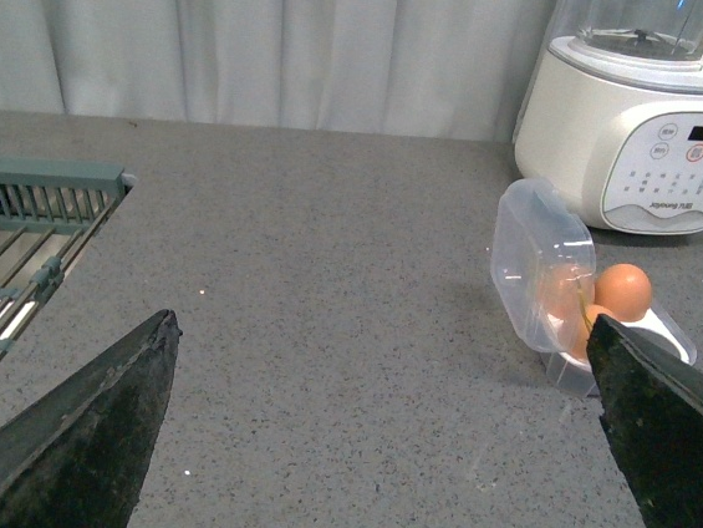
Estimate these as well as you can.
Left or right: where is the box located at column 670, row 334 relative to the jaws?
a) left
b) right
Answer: b
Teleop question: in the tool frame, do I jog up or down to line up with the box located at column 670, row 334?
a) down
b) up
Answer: a
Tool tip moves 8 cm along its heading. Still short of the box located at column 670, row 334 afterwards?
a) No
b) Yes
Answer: b
